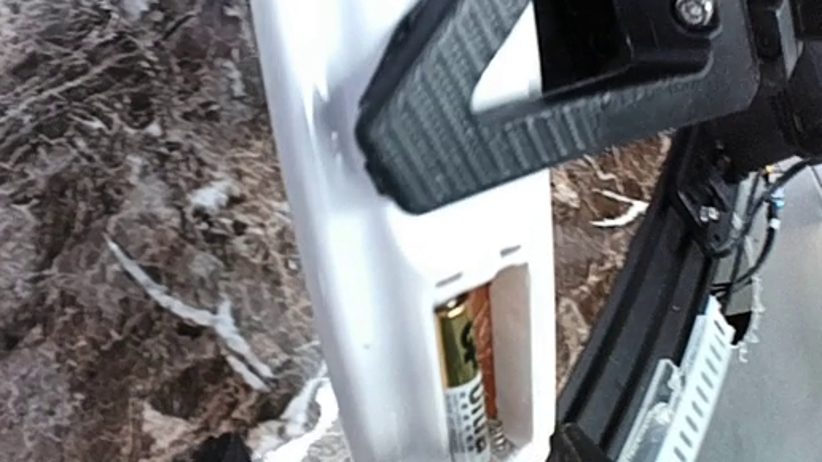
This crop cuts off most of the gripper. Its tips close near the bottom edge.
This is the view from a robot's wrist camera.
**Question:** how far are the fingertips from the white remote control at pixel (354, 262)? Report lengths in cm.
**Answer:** 4.4 centimeters

